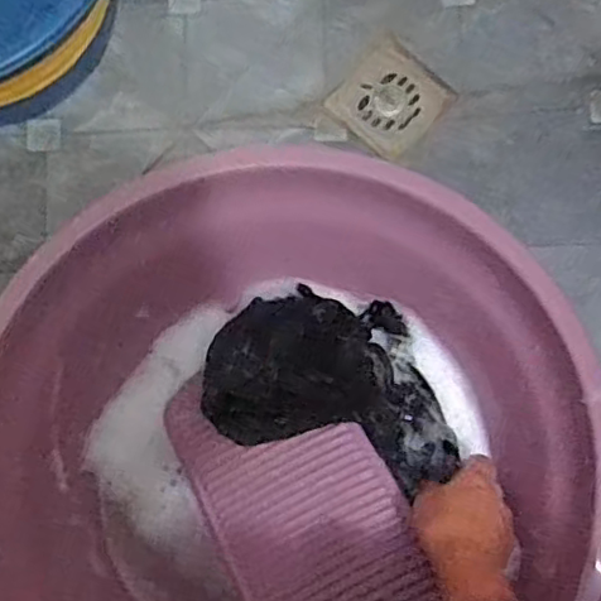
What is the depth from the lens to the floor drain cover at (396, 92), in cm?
81.4
